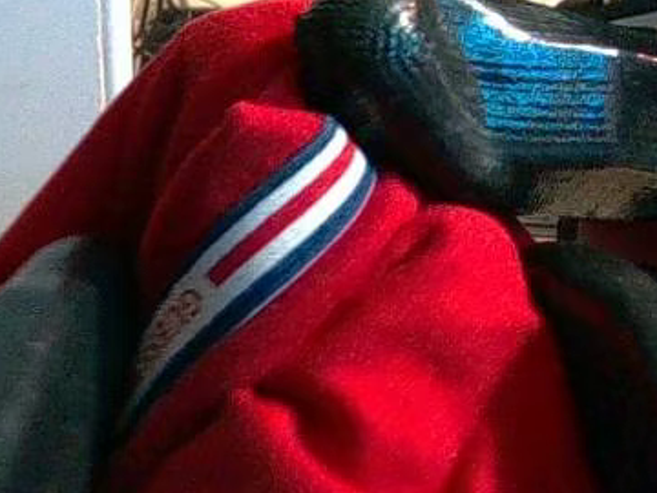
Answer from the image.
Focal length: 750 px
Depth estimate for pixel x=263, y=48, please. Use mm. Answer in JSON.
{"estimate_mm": 83}
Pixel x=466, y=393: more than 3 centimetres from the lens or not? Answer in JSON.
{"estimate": true}
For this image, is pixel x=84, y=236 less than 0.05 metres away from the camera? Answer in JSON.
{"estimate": false}
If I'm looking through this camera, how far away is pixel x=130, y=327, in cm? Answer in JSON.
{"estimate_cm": 8.3}
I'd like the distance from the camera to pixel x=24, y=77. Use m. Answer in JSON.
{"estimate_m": 0.225}
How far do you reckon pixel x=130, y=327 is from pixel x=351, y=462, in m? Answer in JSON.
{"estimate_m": 0.030}
